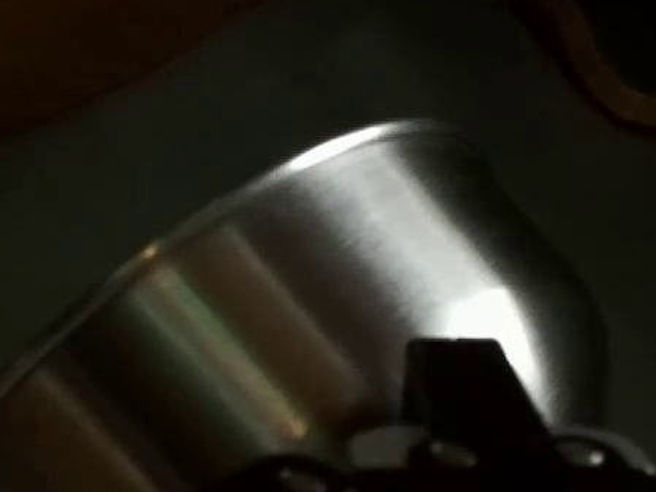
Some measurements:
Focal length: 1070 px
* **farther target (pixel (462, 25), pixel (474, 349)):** Pixel (462, 25).
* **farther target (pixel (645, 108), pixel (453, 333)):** Pixel (645, 108).
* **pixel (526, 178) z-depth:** 46.7 inches.
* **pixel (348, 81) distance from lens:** 46.6 inches.
